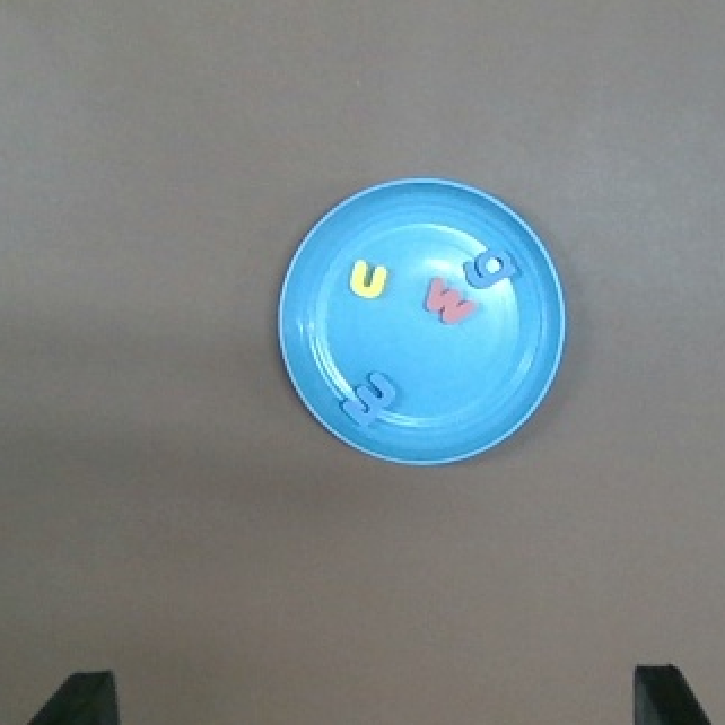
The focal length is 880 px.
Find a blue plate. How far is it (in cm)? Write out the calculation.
Position in the image: (423, 312)
Opposite edges: (422, 179), (422, 464)
Apparent span = 464 - 179 = 285 px
Physical span ≈ 19.7 cm
Depth = focal length × physical span / apparent span = 880 × 19.7 / 285 = 60.8 cm
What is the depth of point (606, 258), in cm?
61.7
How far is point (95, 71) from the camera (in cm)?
61.6
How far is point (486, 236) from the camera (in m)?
0.612
